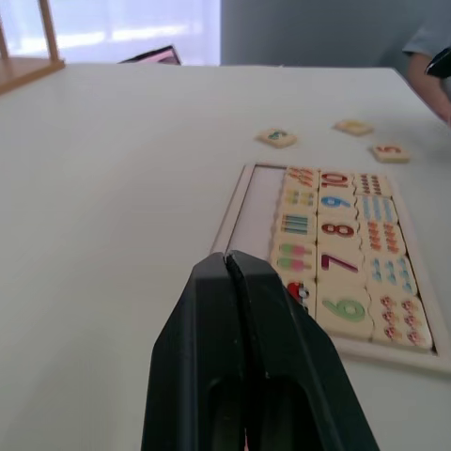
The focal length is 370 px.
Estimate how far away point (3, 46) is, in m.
0.70
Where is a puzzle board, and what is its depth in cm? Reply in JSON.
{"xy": [333, 229], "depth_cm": 25.3}
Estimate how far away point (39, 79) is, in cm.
65.0
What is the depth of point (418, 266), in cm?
22.5
